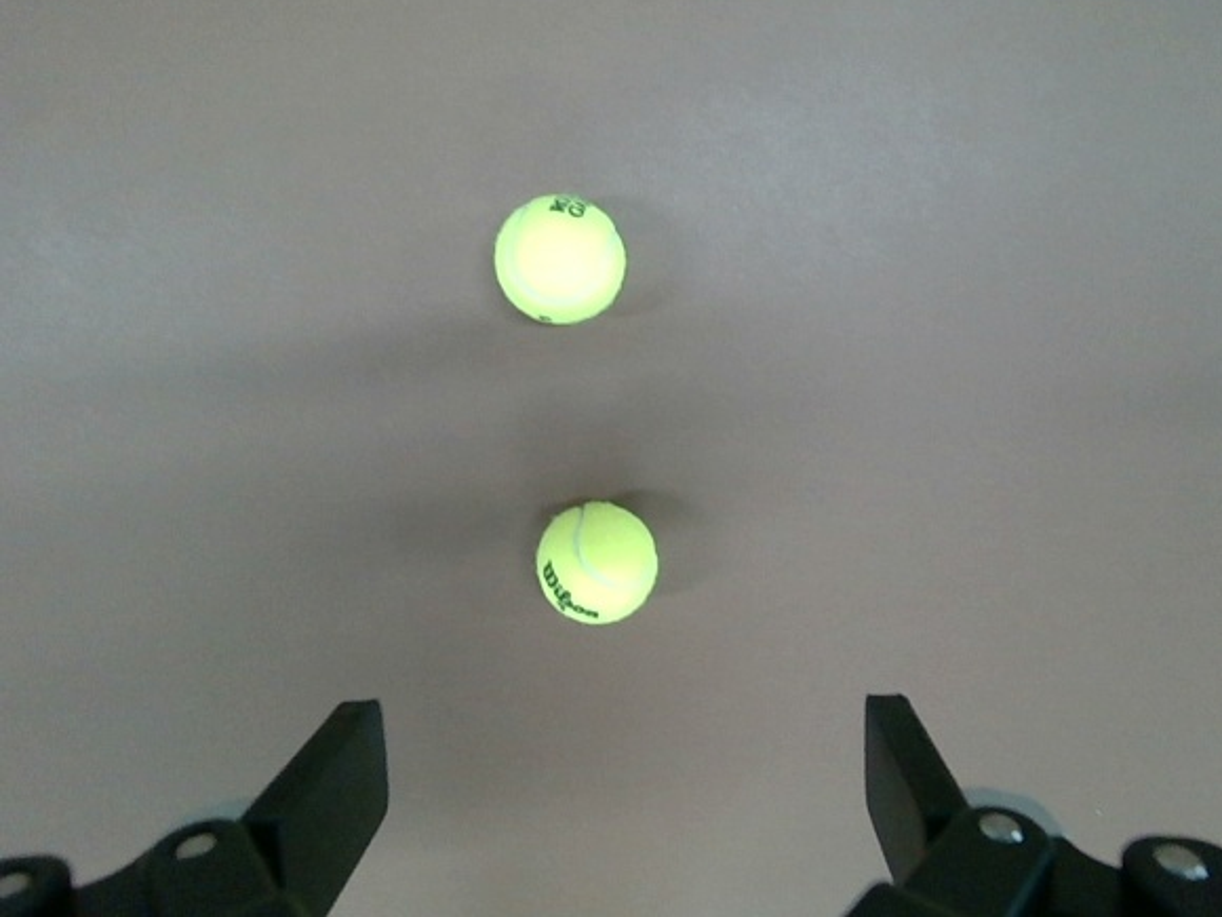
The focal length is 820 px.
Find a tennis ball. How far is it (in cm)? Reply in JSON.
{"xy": [559, 247], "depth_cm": 40.3}
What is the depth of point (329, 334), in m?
0.465
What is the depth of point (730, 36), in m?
0.437
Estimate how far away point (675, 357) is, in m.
0.472
